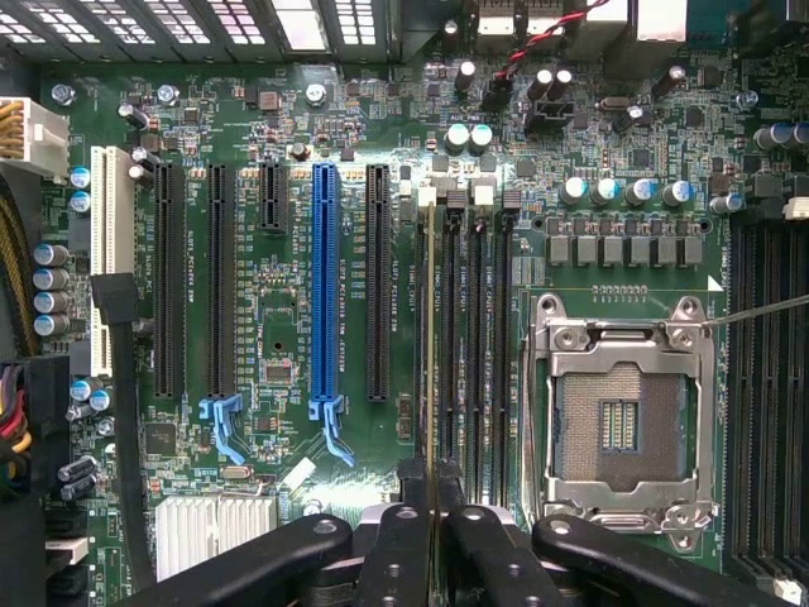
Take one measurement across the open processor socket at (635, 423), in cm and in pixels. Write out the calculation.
Actual span ≈ 6.7 cm
Endpoints: (546, 423), (712, 423)
Span in the image = 712 - 546 = 166 px
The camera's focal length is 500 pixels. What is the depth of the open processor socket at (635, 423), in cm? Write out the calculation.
Depth = focal length * actual span / span in the image = 500 * 6.7 / 166 = 20.2 cm
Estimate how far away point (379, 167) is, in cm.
18.9
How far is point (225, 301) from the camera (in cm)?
19.6
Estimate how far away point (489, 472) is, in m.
0.197
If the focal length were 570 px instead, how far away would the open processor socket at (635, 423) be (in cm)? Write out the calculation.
Depth = focal length * actual span / span in the image = 570 * 6.7 / 166 = 23.0 cm
